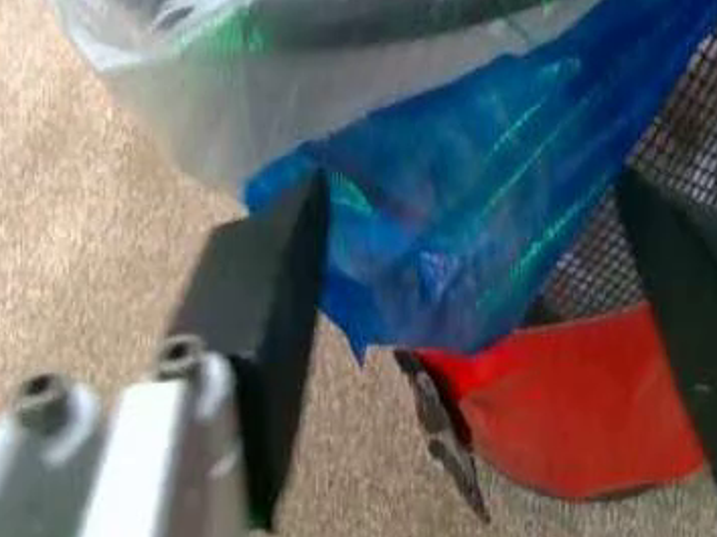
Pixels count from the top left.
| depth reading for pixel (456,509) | 33.3 cm. |
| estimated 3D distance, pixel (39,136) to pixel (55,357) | 21.1 cm. |
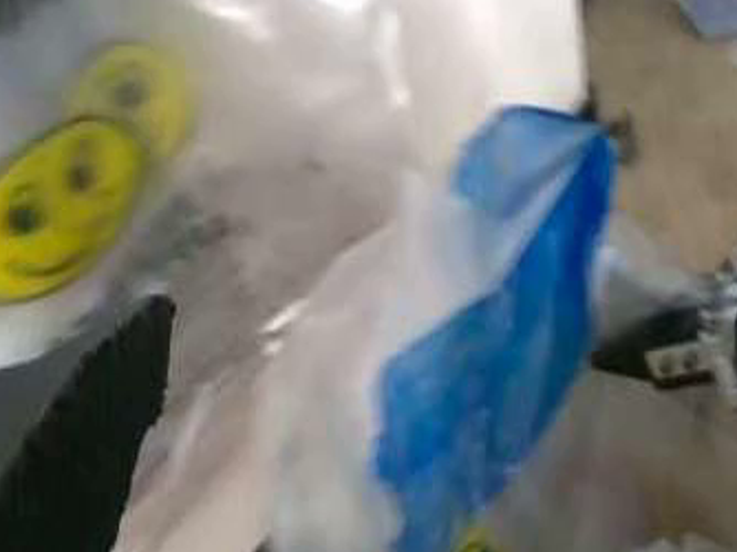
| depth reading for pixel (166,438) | 43.5 cm. |
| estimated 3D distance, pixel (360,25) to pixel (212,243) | 14.2 cm. |
